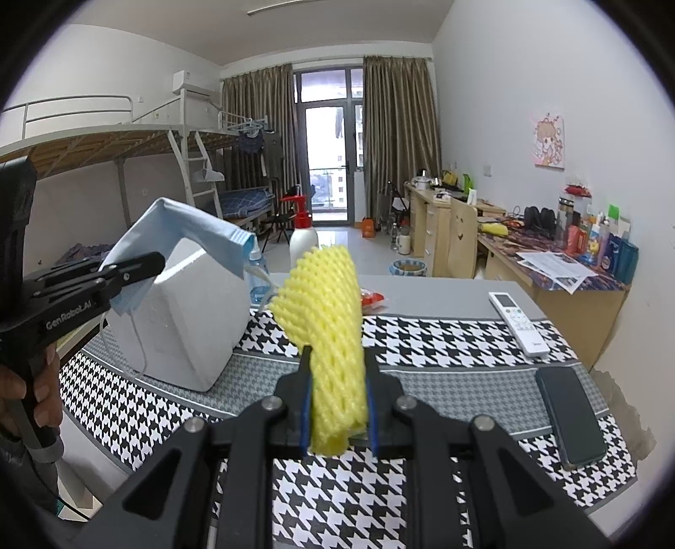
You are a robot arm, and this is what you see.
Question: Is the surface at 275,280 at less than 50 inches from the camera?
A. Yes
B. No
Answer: A. Yes

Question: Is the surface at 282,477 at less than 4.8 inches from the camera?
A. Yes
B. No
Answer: B. No

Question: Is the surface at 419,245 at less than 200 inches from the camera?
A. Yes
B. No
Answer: A. Yes

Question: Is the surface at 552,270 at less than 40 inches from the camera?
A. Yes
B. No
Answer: A. Yes

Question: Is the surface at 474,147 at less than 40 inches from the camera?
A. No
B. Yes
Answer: A. No

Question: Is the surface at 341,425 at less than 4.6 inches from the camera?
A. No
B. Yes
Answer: B. Yes

